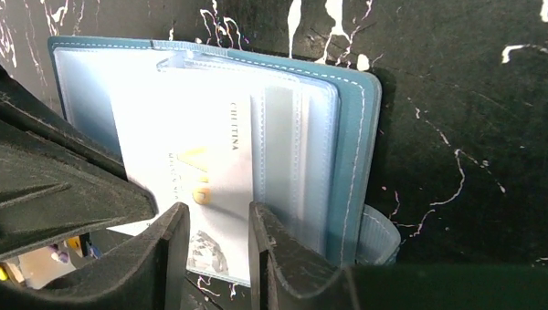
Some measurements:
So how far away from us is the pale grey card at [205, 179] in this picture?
~15.3 centimeters.

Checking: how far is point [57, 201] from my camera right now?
~15.4 centimeters.

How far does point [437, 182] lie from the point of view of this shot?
~11.0 centimeters.

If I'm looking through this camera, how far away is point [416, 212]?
~11.7 centimeters.

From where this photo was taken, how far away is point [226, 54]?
~14.3 centimeters.

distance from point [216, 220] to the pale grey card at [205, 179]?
~1.9 centimeters.

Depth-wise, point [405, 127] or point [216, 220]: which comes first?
Point [405, 127].

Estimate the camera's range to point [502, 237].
~10.4 centimeters.

